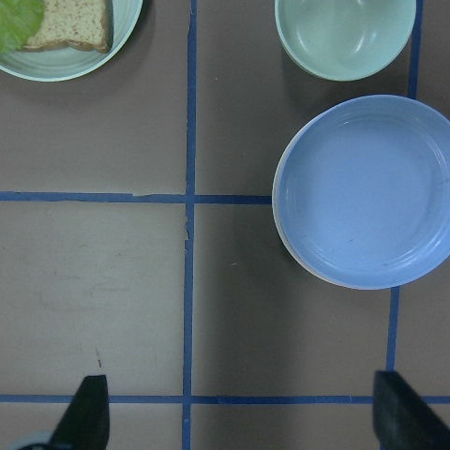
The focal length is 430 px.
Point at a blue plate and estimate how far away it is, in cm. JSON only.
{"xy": [375, 185], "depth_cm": 48.7}
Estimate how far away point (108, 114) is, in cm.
47.8
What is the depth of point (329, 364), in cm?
52.0
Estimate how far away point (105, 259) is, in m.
0.498
